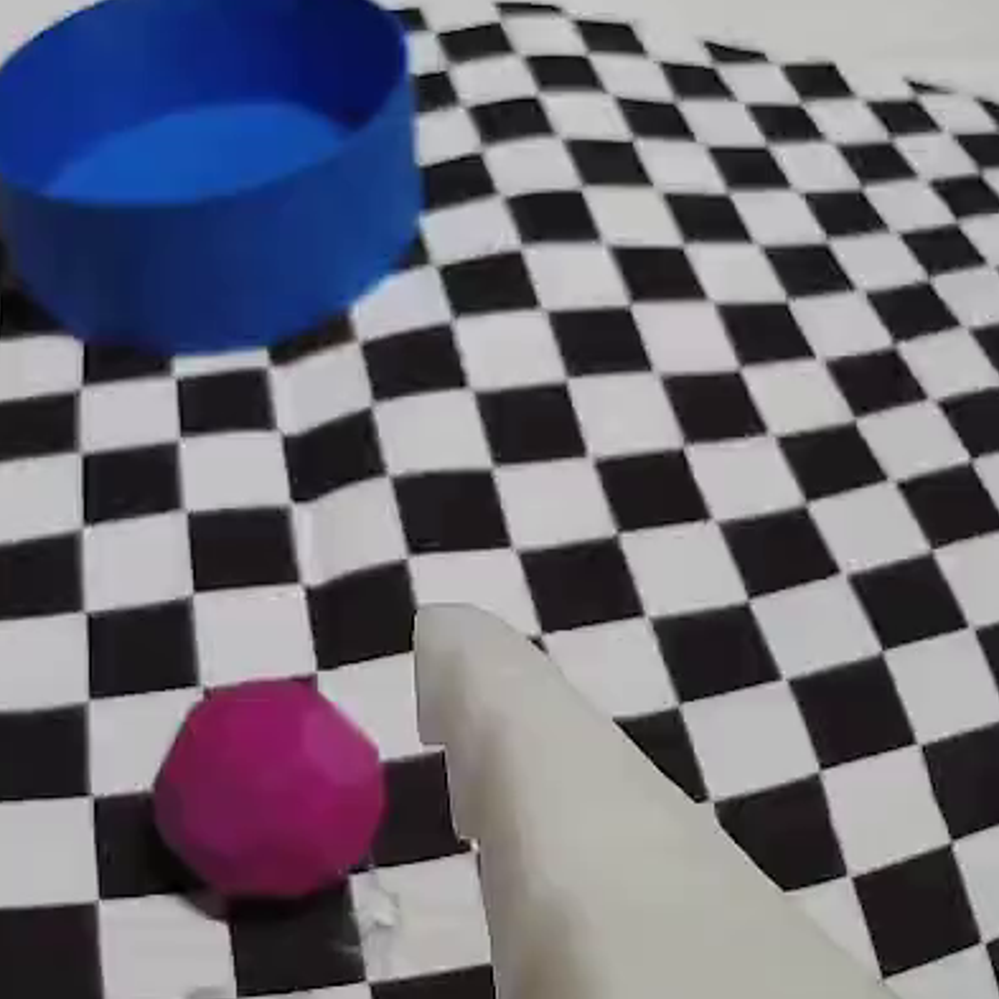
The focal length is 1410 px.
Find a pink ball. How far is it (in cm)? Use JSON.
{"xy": [265, 786], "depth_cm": 18.7}
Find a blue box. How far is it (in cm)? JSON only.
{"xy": [202, 153], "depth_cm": 35.4}
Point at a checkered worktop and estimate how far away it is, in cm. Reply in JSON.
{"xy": [702, 364], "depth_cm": 28.6}
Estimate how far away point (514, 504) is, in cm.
26.0
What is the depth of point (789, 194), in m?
0.328
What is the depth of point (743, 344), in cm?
29.1
